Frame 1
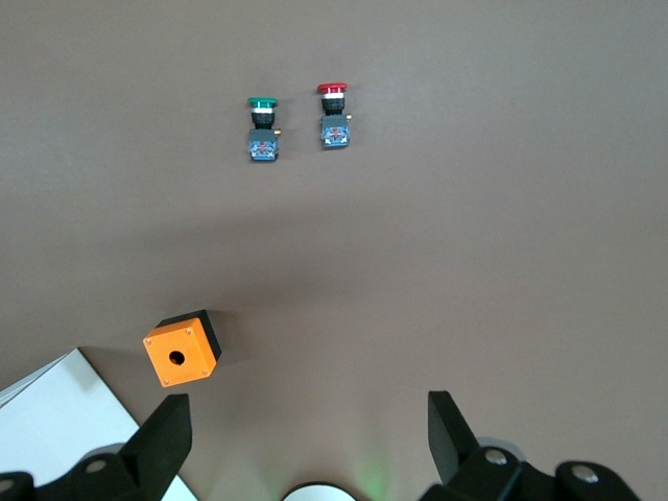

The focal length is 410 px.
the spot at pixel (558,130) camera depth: 54.1 centimeters.
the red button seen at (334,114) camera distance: 52.3 centimeters.
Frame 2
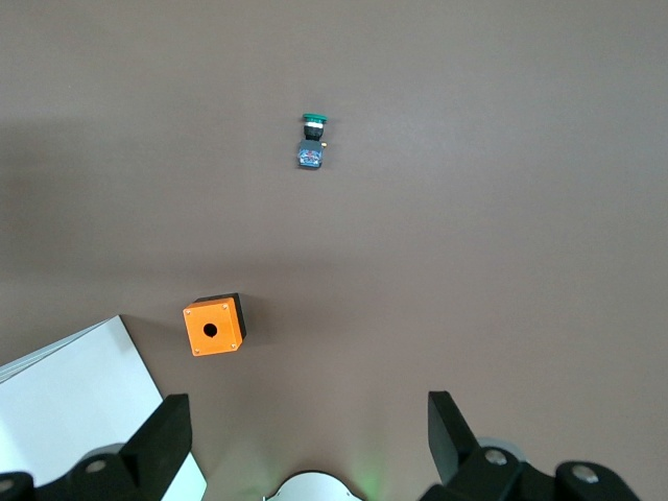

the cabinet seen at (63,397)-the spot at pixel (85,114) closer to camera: The cabinet seen at (63,397).
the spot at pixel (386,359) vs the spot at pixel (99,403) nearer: The spot at pixel (99,403).
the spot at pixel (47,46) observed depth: 61.9 centimeters.
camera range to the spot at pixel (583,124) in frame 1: 53.9 centimeters.
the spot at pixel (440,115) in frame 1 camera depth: 53.6 centimeters.
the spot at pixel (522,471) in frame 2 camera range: 10.0 centimeters.
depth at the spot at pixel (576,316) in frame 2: 67.1 centimeters.
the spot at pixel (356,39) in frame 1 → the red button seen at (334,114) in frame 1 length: 9.8 centimeters.
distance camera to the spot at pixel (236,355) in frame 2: 69.6 centimeters.
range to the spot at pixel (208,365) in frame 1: 56.1 centimeters.
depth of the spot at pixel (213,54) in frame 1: 51.6 centimeters.
